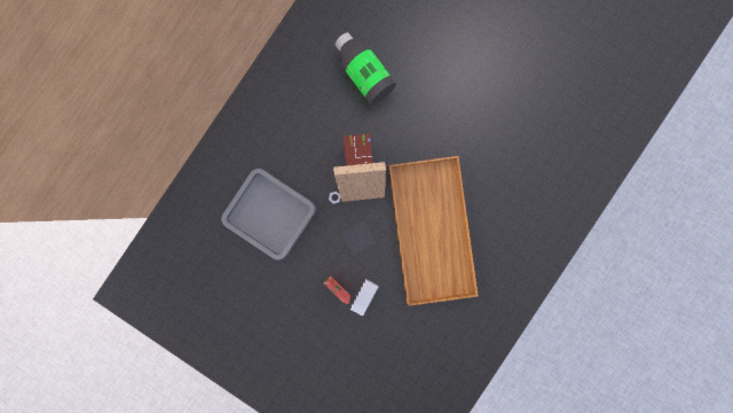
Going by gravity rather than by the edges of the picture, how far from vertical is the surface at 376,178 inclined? 19°.
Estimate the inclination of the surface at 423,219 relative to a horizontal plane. 0°.
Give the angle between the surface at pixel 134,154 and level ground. 90°.
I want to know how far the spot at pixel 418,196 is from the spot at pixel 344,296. 8.4in.
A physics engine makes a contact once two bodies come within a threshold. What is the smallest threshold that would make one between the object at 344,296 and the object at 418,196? 3.8in.
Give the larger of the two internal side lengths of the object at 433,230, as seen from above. 9.3in.
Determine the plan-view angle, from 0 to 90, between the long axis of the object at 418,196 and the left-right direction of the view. 82°.
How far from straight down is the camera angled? 1°.
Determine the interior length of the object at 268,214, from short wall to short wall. 4.4in.
